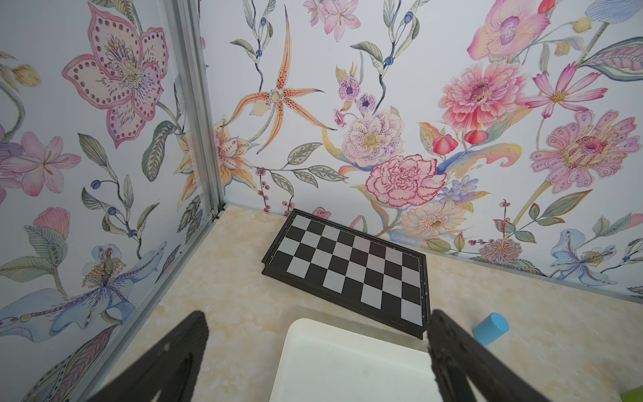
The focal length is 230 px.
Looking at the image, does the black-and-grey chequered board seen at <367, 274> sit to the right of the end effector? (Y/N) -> Y
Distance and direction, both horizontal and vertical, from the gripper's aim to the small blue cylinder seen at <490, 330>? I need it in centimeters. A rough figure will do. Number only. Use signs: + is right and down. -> [29, 28]
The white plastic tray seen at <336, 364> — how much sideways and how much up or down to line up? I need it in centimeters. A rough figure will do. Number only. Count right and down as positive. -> [3, 29]
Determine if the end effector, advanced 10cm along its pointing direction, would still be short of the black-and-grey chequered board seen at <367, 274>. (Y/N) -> Y
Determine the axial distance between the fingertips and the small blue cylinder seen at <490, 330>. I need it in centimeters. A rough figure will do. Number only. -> 18
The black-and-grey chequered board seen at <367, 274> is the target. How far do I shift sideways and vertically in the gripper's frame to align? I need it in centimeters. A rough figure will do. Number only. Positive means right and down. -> [9, 23]
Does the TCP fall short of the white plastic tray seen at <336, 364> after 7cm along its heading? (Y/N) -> Y
